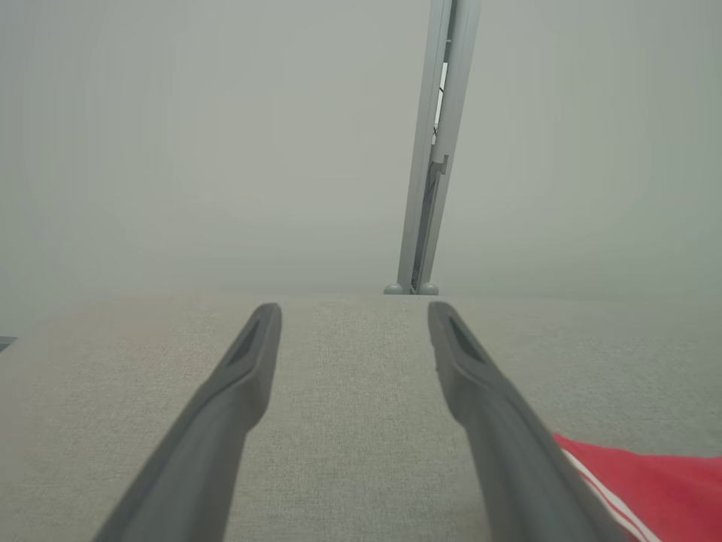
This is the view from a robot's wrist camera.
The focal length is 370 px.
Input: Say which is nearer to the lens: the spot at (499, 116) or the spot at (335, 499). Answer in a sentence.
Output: The nearer one is the spot at (335, 499).
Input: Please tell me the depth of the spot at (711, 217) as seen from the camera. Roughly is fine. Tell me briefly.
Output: Roughly 0.73m.
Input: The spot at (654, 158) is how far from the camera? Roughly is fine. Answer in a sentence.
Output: Its depth is about 0.68m.
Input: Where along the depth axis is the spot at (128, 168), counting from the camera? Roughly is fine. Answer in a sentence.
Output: It's 0.67m away.
